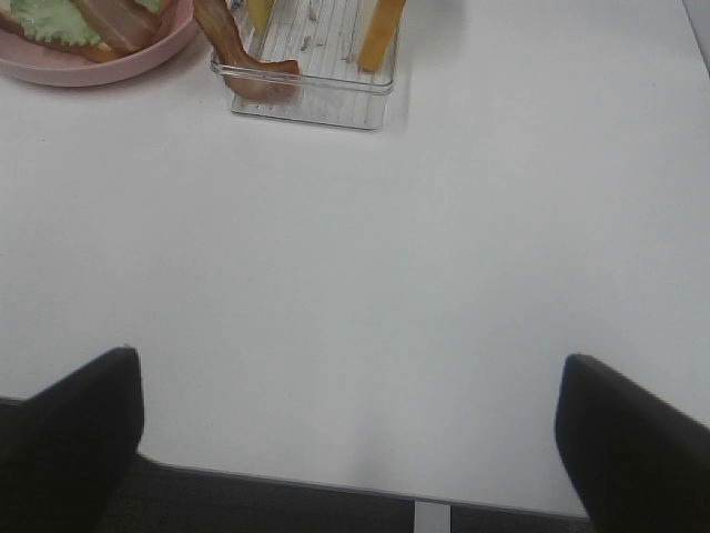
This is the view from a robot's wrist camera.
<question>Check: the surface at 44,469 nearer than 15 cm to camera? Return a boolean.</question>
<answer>True</answer>
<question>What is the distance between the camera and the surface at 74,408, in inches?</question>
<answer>I'd estimate 3.6 in.</answer>
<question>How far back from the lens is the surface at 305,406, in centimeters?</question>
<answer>31.9 cm from the camera.</answer>
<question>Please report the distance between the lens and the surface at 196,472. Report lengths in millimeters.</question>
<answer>About 301 mm.</answer>
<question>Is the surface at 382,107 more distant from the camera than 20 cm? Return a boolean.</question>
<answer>True</answer>
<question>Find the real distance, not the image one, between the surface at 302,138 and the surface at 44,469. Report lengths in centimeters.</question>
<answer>roughly 36.0 cm</answer>
